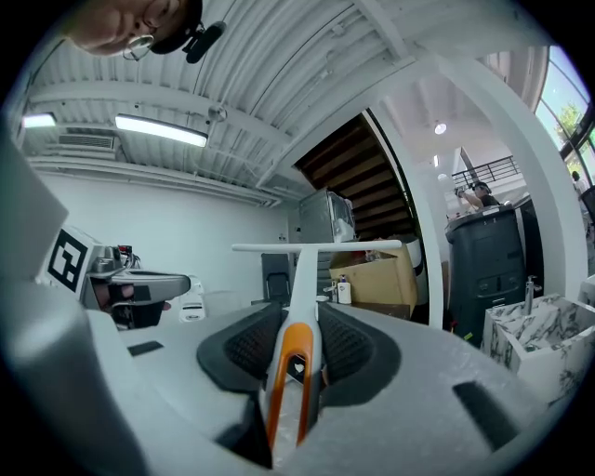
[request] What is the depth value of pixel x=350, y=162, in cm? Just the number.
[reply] 186.1
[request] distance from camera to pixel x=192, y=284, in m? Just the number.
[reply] 1.877
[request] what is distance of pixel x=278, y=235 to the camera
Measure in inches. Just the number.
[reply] 130.4
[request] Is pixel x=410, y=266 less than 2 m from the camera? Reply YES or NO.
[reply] YES
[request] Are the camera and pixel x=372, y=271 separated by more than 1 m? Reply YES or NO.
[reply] NO
